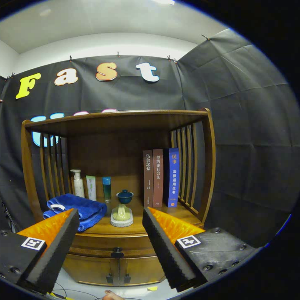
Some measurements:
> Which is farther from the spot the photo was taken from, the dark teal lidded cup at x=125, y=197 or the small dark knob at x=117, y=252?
My answer is the dark teal lidded cup.
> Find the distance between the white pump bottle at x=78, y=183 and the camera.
Around 0.530 m.
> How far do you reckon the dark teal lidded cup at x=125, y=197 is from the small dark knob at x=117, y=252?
Estimated: 0.276 m.
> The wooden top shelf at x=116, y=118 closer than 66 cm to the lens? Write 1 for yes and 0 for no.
1
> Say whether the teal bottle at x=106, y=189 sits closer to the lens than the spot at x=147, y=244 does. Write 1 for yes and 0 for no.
0
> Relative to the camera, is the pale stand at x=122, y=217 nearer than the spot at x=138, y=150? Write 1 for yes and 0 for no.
1
